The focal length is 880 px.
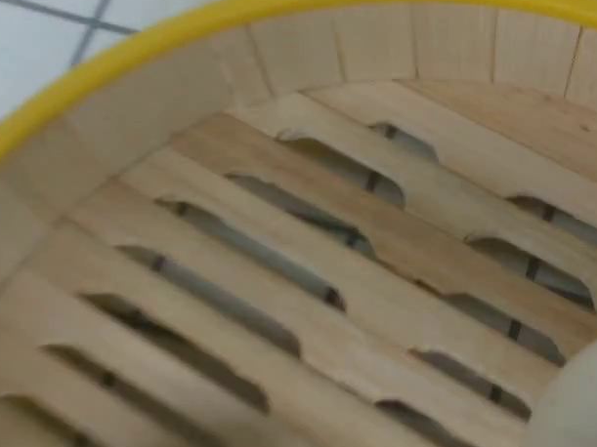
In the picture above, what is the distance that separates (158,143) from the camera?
204mm

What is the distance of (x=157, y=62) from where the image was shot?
187mm

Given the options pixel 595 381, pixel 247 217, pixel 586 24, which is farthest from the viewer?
pixel 247 217

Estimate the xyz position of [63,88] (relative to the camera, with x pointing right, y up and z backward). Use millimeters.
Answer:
(-46, 27, -183)

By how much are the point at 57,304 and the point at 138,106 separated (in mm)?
49

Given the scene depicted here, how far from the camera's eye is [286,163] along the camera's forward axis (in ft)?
0.673

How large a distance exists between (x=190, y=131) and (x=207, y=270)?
32 millimetres

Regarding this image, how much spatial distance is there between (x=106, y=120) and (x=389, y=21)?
0.063m

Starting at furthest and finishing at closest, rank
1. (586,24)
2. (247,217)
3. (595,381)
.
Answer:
(247,217)
(586,24)
(595,381)

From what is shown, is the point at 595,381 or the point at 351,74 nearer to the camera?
the point at 595,381

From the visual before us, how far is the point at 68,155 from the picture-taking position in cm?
19.1

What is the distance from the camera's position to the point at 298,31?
19.1 centimetres

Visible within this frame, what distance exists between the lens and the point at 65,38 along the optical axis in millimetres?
284

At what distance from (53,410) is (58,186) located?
4.9 cm

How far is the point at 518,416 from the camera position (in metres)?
0.180

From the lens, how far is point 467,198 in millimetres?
197

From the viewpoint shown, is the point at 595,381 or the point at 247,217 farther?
the point at 247,217

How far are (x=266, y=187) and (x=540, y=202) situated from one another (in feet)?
0.215

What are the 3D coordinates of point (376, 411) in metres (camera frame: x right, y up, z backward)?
(0.016, -0.040, -0.184)

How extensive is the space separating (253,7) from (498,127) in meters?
0.060

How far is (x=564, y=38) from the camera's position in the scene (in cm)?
18.4

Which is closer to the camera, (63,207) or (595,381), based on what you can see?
(595,381)

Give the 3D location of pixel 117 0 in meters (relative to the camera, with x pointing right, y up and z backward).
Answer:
(-0.055, 0.068, -0.284)
